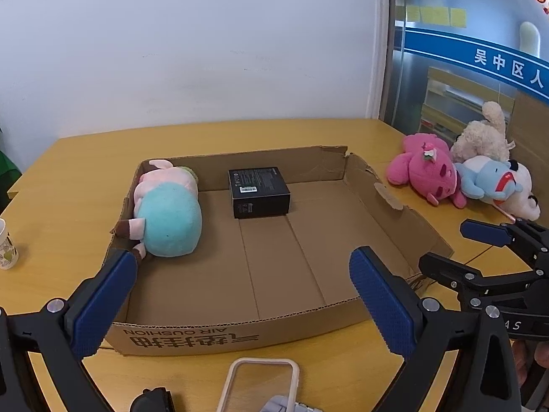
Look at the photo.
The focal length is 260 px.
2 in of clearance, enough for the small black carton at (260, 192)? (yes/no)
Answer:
No.
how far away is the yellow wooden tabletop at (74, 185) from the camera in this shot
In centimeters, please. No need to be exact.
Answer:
Approx. 54 cm.
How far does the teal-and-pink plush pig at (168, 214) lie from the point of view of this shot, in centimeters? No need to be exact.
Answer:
Approx. 32 cm.
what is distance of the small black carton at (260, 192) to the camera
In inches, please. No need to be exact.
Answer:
Approx. 17 in.
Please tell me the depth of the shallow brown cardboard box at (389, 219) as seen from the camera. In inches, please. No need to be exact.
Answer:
Approx. 16 in.
